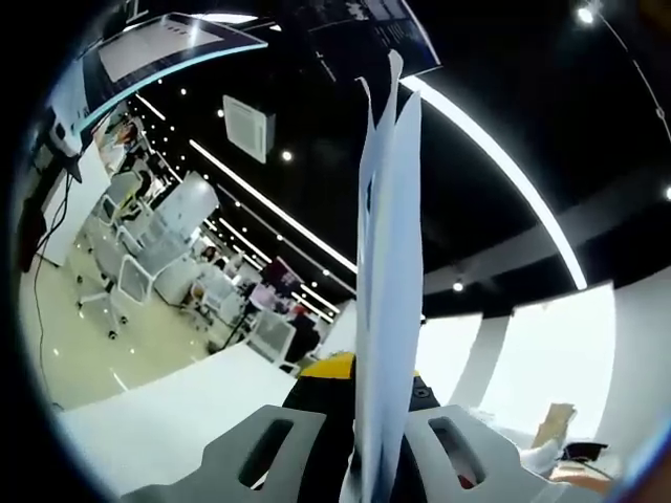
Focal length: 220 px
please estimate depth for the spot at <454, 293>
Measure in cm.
362.8
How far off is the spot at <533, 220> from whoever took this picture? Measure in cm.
183.3
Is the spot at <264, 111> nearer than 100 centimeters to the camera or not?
no
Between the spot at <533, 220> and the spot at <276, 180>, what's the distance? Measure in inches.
160.8
